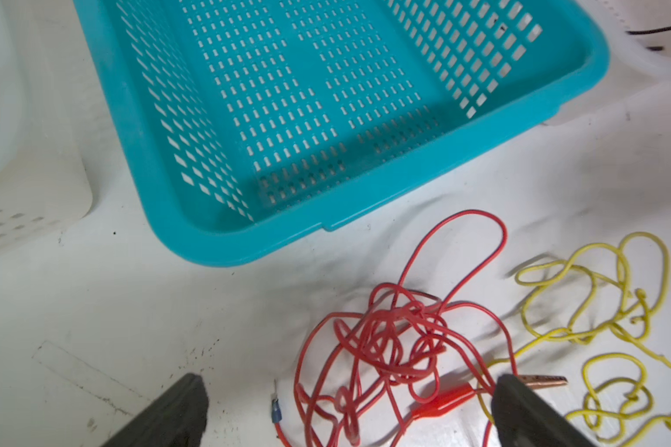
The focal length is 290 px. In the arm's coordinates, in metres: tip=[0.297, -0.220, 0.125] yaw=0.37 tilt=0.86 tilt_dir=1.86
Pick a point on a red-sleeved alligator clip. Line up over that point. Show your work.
Red-sleeved alligator clip: at (444, 401)
Spot straight below the gripper: (331, 371)
Gap right in the image ≈ 0.076 m
Gap up in the image ≈ -0.017 m
Image right, in the arm's axes = (cos(yaw), sin(yaw)) = (cos(0.37), sin(0.37)) = (0.932, 0.362)
Image up, in the arm's axes = (-sin(yaw), cos(yaw)) = (-0.362, 0.932)
Move = gap right * image right + gap up * image up = 0.076 * (0.932, 0.362) + (-0.017) * (-0.362, 0.932) = (0.077, 0.012) m
Goal = tip + move = (0.297, -0.220) + (0.077, 0.012) = (0.374, -0.208) m
Length of the move = sqrt(0.077^2 + 0.012^2) = 0.078 m
Already lined up (within 0.02 m)? 0.078 >= 0.02, so no
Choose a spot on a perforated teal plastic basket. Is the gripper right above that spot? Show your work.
Perforated teal plastic basket: at (250, 244)
Spot straight below the gripper: (331, 371)
Gap right in the image ≈ -0.039 m
Gap up in the image ≈ 0.049 m
Image right, in the arm's axes = (cos(yaw), sin(yaw)) = (cos(0.37), sin(0.37)) = (0.932, 0.362)
Image up, in the arm's axes = (-sin(yaw), cos(yaw)) = (-0.362, 0.932)
Move = gap right * image right + gap up * image up = -0.039 * (0.932, 0.362) + 0.049 * (-0.362, 0.932) = (-0.054, 0.032) m
Goal = tip + move = (0.297, -0.220) + (-0.054, 0.032) = (0.243, -0.188) m
Length of the move = sqrt((-0.054)^2 + 0.032^2) = 0.063 m
Lined up (within 0.02 m)? 0.063 >= 0.02, so no
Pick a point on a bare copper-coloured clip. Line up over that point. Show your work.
Bare copper-coloured clip: at (540, 378)
Spot straight below the gripper: (331, 371)
Gap right in the image ≈ 0.149 m
Gap up in the image ≈ -0.005 m
Image right, in the arm's axes = (cos(yaw), sin(yaw)) = (cos(0.37), sin(0.37)) = (0.932, 0.362)
Image up, in the arm's axes = (-sin(yaw), cos(yaw)) = (-0.362, 0.932)
Move = gap right * image right + gap up * image up = 0.149 * (0.932, 0.362) + (-0.005) * (-0.362, 0.932) = (0.141, 0.049) m
Goal = tip + move = (0.297, -0.220) + (0.141, 0.049) = (0.438, -0.171) m
Length of the move = sqrt(0.141^2 + 0.049^2) = 0.149 m
Already lined up (within 0.02 m)? 0.149 >= 0.02, so no
